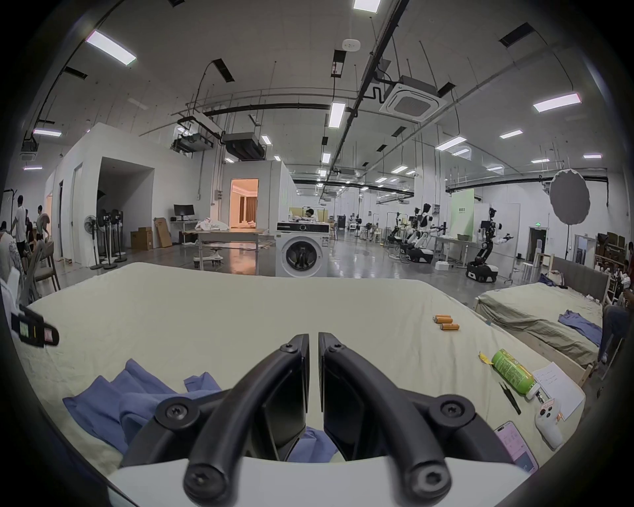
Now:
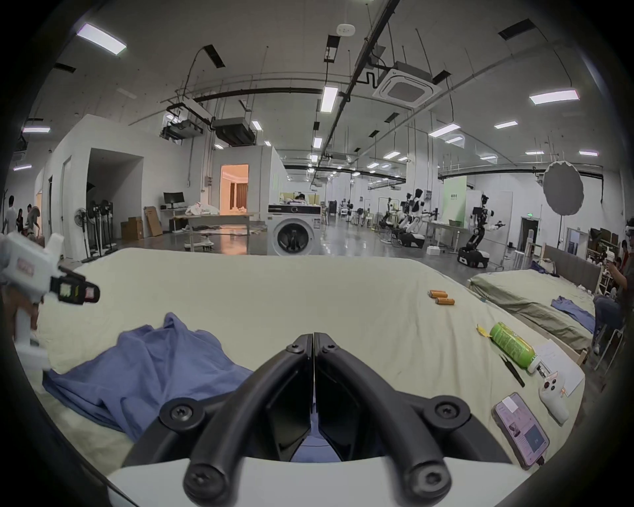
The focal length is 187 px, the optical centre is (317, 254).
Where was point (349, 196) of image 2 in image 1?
[357, 211]
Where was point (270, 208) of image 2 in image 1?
[279, 226]
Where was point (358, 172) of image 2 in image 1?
[366, 187]
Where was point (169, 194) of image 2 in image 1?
[179, 206]
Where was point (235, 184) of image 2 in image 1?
[244, 198]
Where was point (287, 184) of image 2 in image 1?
[296, 198]
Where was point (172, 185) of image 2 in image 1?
[182, 197]
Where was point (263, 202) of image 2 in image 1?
[272, 216]
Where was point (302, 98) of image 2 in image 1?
[310, 113]
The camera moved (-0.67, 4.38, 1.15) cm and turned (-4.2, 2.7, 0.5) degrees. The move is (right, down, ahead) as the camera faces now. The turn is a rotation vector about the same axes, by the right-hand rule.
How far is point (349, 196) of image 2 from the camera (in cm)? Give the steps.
Match in image 1: (357, 211)
Lens distortion: small
With the camera's turn undone = (357, 211) rotated by (4.2, -2.7, -0.5) degrees = (348, 196)
Parallax in x = 348 - 349 = -1 px, too small to triangulate
Estimated depth: about 795.8 cm
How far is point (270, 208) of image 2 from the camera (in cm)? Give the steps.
Match in image 1: (279, 226)
Lens distortion: small
With the camera's turn undone = (279, 226) rotated by (4.2, -2.7, -0.5) degrees = (269, 212)
Parallax in y = 212 - 208 = 4 px, too small to triangulate
Estimated depth: about 195.7 cm
